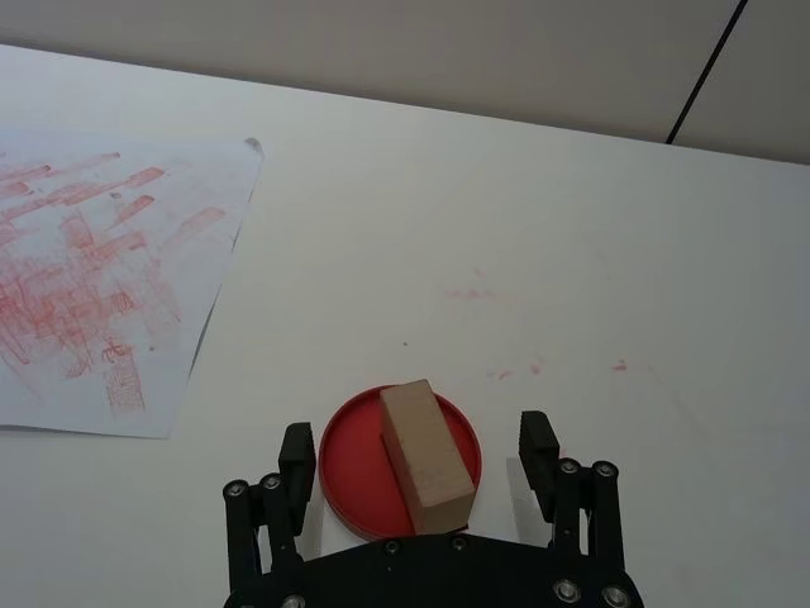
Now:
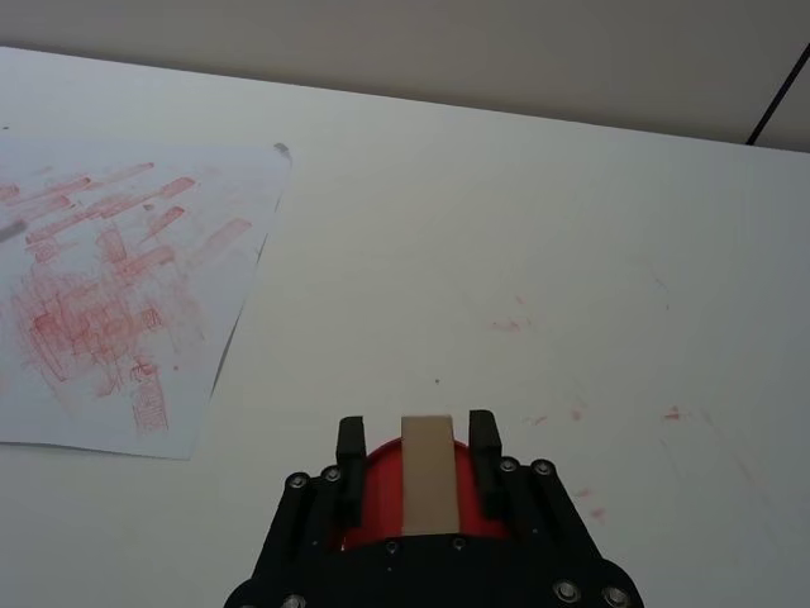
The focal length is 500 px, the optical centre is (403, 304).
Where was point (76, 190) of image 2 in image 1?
[35, 177]
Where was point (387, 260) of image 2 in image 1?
[361, 246]
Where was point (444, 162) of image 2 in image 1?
[410, 159]
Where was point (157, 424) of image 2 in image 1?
[133, 403]
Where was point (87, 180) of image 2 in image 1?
[48, 168]
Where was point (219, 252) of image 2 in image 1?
[192, 238]
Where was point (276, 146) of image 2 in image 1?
[247, 141]
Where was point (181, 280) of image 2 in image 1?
[153, 265]
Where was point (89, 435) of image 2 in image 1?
[59, 415]
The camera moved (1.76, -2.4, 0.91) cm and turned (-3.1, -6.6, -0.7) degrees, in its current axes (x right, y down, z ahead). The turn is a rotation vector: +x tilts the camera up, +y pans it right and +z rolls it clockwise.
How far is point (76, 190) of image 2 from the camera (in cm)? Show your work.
In image 1: (35, 177)
Lens distortion: small
With the camera's turn undone = (35, 177) rotated by (3.1, 6.6, 0.7) degrees = (114, 154)
Disparity in x = 114 − 76 = 38 px
Pixels from centre = 114 − 403 = -289 px
Depth = (focal length × move right − pixels from centre × move ahead) ÷ disparity = (500 × 1.76 − (-289) × 0.91) ÷ 38 = (880 − (-262.99)) ÷ 38 = 1142.99 ÷ 38 = 30.1 cm
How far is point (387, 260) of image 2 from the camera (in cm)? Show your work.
In image 1: (361, 246)
Lens distortion: small
With the camera's turn undone = (361, 246) rotated by (3.1, 6.6, 0.7) degrees = (419, 218)
Disparity in y = 218 − 260 = -42 px
Pixels from centre = 218 − 304 = -86 px
Depth = (focal length × move down − pixels from centre × move ahead) ÷ disparity = (500 × (-2.4) − (-86) × 0.91) ÷ (-42) = (-1200 − (-78.26)) ÷ (-42) = -1121.74 ÷ (-42) = 26.7 cm
